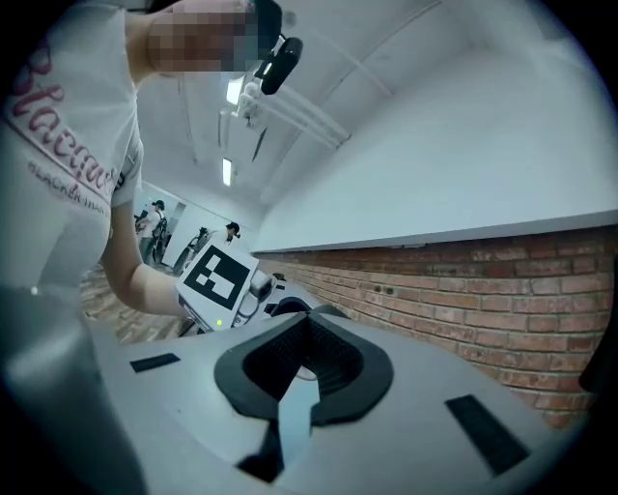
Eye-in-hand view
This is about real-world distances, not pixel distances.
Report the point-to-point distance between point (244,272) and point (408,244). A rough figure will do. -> 737 millimetres
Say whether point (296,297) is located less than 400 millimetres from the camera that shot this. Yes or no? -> yes
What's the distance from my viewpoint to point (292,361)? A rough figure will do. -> Around 85 millimetres.
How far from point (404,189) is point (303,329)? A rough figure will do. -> Roughly 848 millimetres.
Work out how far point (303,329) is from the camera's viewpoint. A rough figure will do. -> About 96 millimetres.
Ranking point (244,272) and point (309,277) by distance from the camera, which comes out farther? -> The farther one is point (309,277).
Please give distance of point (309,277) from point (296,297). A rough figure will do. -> Straight line: 1205 millimetres.
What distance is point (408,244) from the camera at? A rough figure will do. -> Roughly 634 millimetres.
